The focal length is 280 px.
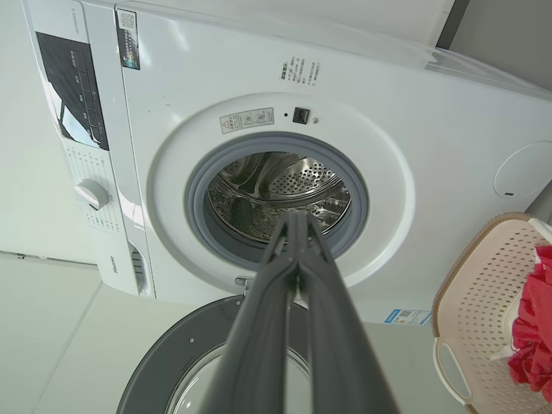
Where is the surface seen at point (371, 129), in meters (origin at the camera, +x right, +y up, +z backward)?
(0.146, 0.119, -0.428)

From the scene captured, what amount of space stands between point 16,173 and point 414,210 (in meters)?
1.485

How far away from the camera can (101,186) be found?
50.7 cm

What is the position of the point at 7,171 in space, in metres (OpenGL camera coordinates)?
(-1.094, 0.144, -1.182)

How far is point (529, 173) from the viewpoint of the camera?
0.455 meters

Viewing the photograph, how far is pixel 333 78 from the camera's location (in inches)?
14.54

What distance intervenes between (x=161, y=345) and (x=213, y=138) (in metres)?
0.417

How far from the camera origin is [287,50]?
0.351 metres

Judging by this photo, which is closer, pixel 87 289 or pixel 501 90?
pixel 501 90

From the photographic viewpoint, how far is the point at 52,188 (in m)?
1.222

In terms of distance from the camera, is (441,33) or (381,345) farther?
(381,345)

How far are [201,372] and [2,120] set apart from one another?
3.856 feet

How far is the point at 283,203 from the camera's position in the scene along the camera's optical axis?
0.993 metres

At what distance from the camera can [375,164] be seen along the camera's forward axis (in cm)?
47.1

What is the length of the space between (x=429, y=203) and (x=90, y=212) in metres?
0.625

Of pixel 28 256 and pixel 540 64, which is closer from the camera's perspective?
pixel 540 64

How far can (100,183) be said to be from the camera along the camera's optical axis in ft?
1.651

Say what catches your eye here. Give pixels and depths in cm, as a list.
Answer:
- door [180, 356]: 56.3 cm
